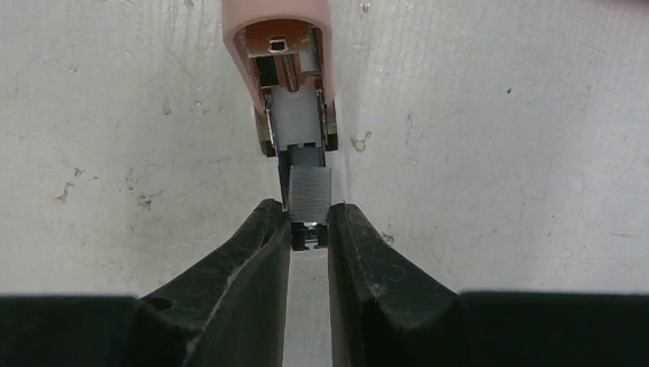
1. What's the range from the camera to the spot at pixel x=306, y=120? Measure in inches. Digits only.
5.7
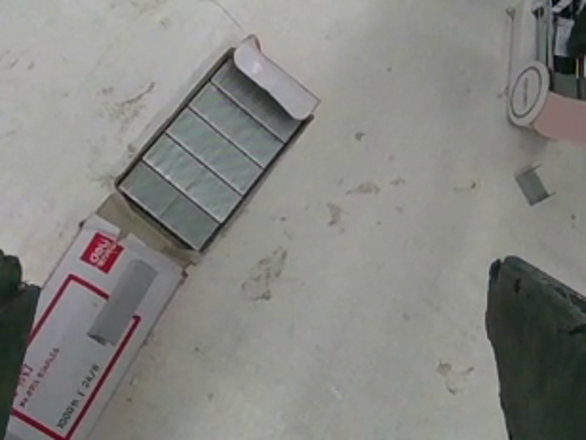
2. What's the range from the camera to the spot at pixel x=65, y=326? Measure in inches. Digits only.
9.6
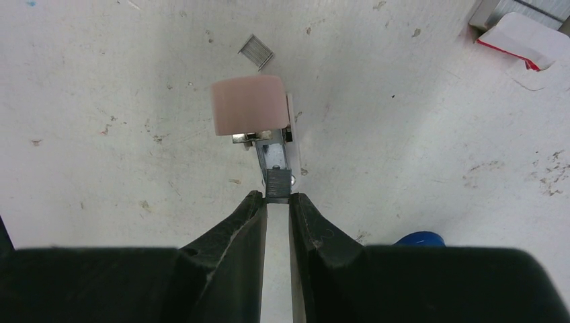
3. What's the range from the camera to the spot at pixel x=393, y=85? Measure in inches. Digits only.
5.9
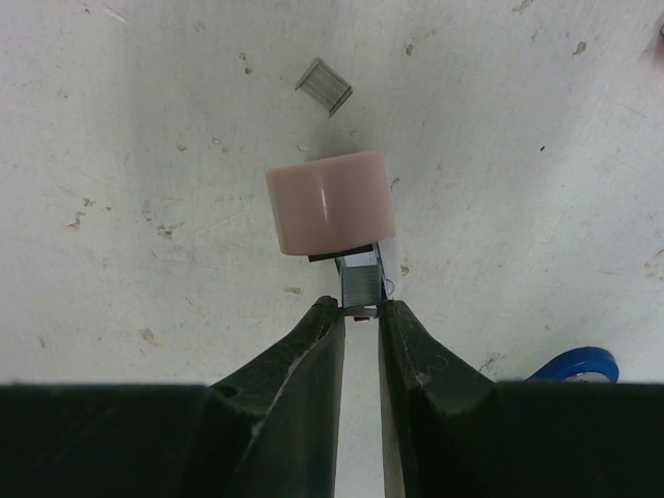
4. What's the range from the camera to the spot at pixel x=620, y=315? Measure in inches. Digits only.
7.6
